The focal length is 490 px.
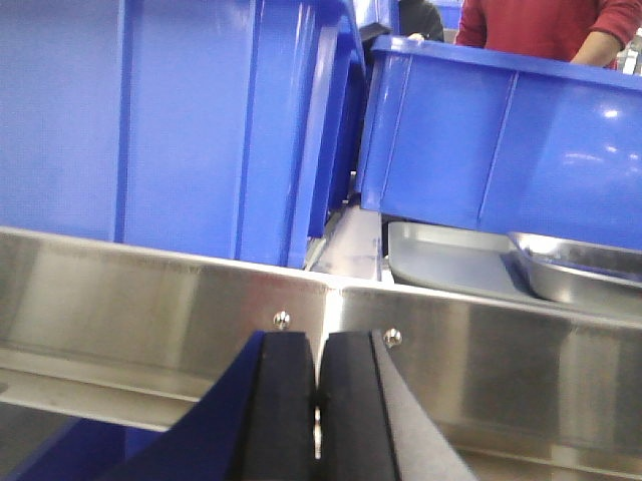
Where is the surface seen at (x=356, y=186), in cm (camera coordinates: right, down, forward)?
(4.9, -3.4, 51.6)

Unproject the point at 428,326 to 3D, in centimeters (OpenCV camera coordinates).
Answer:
(5.9, 5.3, 24.7)

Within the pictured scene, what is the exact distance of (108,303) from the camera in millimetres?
270

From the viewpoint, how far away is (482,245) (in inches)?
19.23

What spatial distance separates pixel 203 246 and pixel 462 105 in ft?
1.117

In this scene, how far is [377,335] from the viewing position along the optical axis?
103 mm

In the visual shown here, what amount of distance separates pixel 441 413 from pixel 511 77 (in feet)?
1.205

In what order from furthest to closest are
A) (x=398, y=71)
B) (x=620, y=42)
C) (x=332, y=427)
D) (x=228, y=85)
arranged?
(x=620, y=42)
(x=398, y=71)
(x=228, y=85)
(x=332, y=427)

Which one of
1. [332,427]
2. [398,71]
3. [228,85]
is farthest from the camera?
[398,71]

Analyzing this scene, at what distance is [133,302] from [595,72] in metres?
0.466

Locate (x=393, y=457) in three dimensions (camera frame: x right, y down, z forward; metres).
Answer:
(0.012, 0.033, 0.069)

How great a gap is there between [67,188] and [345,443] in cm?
25.1

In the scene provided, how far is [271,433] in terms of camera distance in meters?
0.075

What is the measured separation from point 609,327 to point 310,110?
0.184 meters

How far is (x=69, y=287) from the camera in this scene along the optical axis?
27.4 centimetres

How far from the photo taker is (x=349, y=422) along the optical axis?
0.076 metres

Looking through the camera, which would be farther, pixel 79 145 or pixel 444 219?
pixel 444 219

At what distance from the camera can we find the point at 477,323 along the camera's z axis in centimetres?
24.2

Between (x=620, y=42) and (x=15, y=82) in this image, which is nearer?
(x=15, y=82)

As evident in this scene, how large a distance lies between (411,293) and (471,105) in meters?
0.318

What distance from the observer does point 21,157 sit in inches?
10.78

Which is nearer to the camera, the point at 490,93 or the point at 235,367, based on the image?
the point at 235,367

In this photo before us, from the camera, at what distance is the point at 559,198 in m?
0.512
